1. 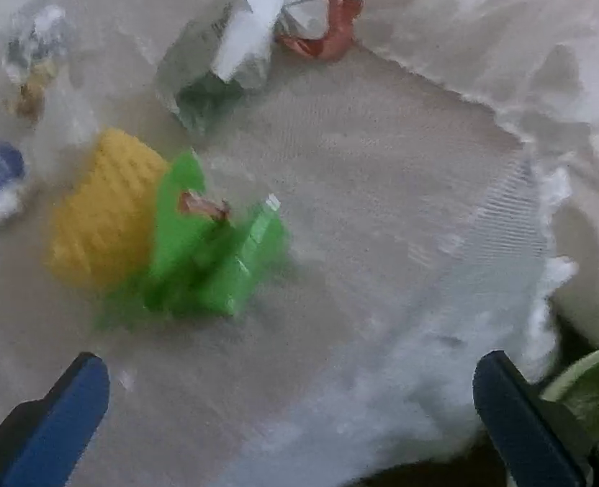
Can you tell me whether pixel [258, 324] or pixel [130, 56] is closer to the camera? Pixel [258, 324]
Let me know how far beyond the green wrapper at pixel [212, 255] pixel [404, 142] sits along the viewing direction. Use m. Around 0.027m
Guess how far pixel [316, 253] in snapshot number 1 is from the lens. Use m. Around 0.193m
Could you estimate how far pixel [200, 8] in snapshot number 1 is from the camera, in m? Around 0.288m
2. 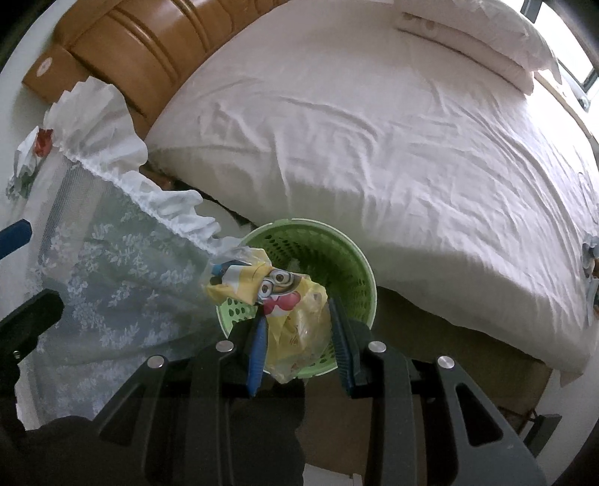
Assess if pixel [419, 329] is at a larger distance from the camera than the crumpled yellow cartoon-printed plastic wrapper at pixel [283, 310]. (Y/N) Y
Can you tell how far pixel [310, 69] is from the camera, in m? Around 0.503m
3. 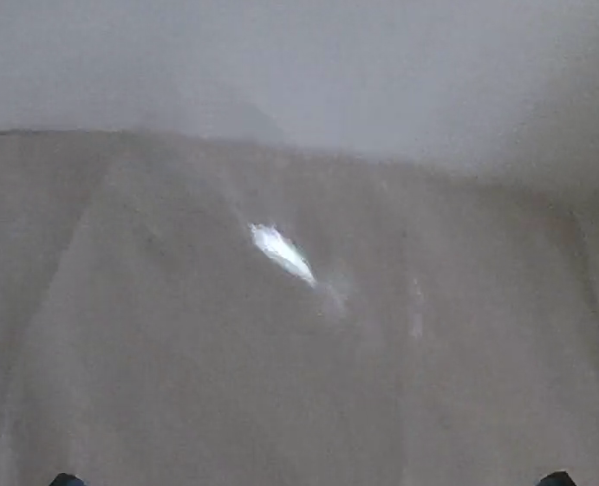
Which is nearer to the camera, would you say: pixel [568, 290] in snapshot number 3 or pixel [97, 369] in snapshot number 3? Pixel [97, 369] in snapshot number 3
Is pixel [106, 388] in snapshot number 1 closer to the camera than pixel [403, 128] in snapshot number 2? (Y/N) Y
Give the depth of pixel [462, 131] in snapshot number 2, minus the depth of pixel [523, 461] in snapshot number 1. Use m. 0.333m
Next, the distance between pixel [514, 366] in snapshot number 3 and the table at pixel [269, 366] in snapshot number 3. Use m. Around 0.109m
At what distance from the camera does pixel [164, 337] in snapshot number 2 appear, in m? Around 0.424m
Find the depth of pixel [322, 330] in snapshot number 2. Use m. Around 0.109m
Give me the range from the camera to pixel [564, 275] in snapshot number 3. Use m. Around 0.255m
